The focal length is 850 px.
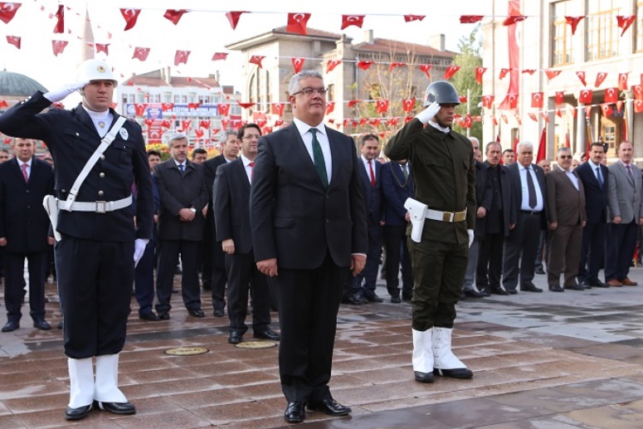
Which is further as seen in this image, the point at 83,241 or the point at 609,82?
the point at 609,82

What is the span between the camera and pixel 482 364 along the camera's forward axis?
6.50 metres

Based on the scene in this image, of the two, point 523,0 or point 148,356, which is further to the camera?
point 523,0

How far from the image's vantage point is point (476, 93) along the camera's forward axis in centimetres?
5702

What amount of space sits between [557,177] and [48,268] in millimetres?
8244

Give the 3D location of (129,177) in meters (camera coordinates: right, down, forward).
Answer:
(-1.22, -0.24, 5.40)

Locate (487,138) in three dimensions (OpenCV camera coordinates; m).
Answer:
(7.50, -3.41, 38.19)

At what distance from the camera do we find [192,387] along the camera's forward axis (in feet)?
19.2

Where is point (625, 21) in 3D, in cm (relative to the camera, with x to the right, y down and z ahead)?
(572, -362, 1585)

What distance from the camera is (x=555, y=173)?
12104 millimetres

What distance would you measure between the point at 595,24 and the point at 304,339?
3139 cm

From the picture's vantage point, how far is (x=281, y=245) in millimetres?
4986

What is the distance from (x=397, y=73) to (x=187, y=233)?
39.2 meters

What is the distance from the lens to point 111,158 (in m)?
5.30

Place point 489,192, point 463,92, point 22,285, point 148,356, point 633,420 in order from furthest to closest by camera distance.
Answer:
point 463,92, point 489,192, point 22,285, point 148,356, point 633,420

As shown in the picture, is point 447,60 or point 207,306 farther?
point 447,60

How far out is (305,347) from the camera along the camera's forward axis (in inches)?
201

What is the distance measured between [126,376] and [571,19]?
12.1 metres

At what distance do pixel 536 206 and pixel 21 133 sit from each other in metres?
8.28

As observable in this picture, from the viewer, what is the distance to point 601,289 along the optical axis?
12.3 meters

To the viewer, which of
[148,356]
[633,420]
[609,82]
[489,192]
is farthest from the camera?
[609,82]

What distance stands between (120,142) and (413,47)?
6058cm

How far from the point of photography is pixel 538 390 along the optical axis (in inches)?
220
